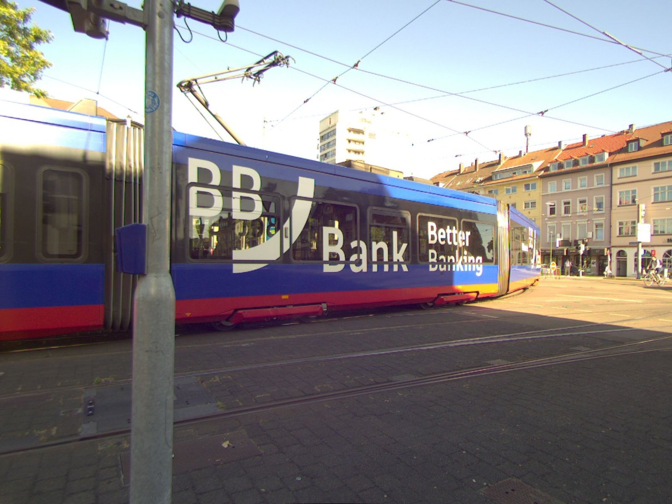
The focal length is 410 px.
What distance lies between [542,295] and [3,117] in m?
15.8

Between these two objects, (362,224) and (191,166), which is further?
(362,224)

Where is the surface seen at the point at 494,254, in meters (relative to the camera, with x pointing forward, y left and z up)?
(13.33, -5.10, -0.07)

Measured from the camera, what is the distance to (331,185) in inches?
344

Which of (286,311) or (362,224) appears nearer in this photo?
(286,311)

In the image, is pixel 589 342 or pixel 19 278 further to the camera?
pixel 589 342

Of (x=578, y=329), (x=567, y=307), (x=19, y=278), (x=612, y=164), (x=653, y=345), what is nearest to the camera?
(x=19, y=278)

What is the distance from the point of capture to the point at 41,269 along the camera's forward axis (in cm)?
549

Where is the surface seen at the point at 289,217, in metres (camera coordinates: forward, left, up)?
(8.08, 0.92, 0.64)

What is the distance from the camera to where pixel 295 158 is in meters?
8.16

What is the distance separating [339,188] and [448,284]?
463 cm

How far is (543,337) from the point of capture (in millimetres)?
7198

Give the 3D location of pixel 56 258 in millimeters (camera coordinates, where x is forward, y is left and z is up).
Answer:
(5562, 3771, -85)

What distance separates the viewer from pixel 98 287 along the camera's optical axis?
5918mm

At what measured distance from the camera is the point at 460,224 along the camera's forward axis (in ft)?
39.5

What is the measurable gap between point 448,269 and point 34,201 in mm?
9433

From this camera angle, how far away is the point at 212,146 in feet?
23.0

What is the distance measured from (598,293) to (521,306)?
668cm

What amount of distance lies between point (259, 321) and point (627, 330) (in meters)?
7.16

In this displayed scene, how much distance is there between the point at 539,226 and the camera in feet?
208

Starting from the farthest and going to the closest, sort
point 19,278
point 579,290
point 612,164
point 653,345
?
point 612,164 → point 579,290 → point 653,345 → point 19,278

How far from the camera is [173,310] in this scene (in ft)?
22.0

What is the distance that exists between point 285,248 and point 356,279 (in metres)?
2.01
